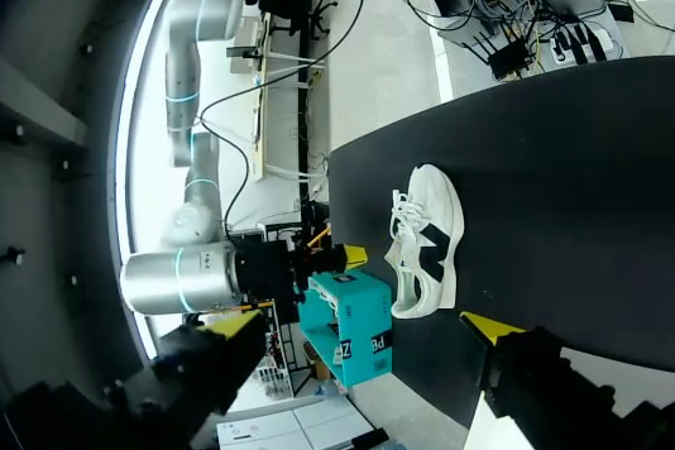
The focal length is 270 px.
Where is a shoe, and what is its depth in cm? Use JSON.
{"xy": [430, 243], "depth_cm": 45.2}
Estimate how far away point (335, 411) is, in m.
2.78
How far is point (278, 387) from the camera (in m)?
2.95
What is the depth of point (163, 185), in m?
2.59
